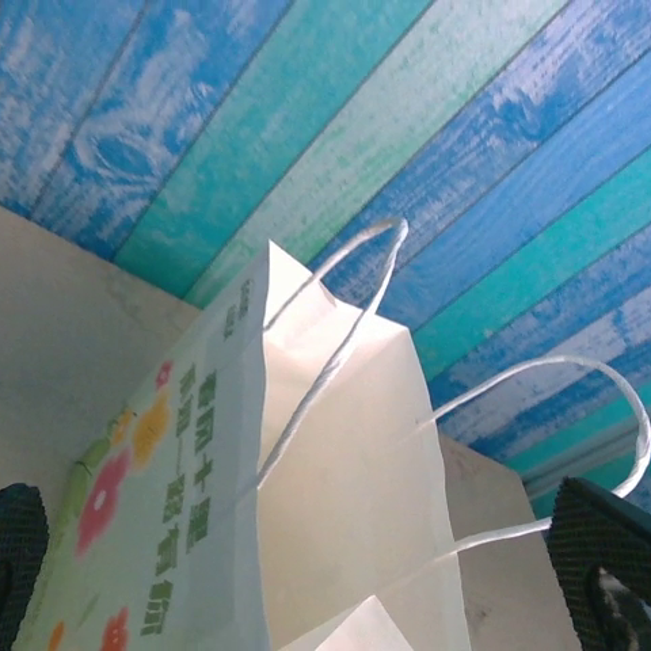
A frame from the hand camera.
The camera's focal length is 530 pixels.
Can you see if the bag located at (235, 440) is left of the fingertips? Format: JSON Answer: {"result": true}
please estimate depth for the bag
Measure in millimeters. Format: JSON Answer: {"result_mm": 217}
